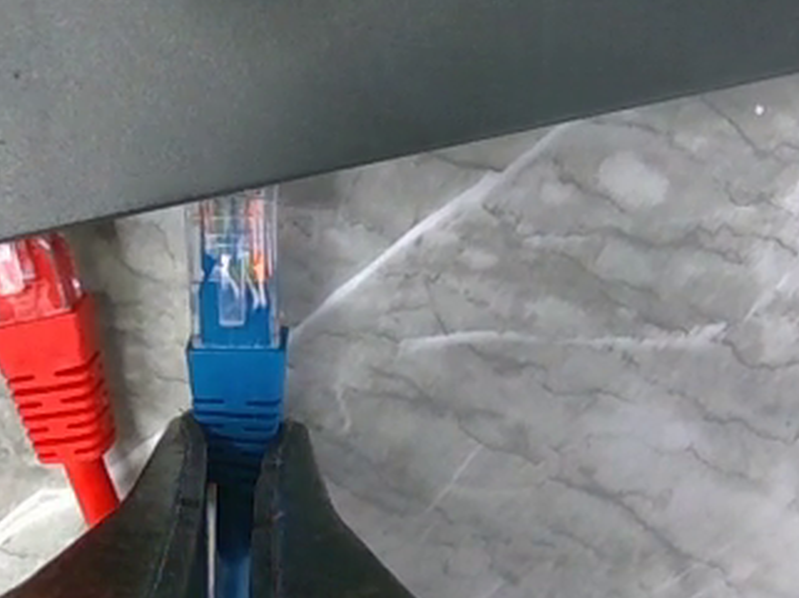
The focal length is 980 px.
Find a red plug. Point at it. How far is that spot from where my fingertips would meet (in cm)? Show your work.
Where the fingertips would meet: pixel (237, 445), depth ≈ 14.9 cm
Red plug: pixel (41, 330), depth ≈ 13.5 cm
Ahead = object depth - fingertip depth = 13.5 - 14.9 = -1.4 cm
Right of the fingertips ≈ -2.6 cm
Down from the fingertips ≈ -1.8 cm
Distance = √(ahead² + right² + down²) = √((-1.4)² + (-2.6)² + (-1.8)²) = 3.5 cm
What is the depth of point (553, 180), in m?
0.138
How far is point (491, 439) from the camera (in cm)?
15.0
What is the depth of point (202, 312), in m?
0.132
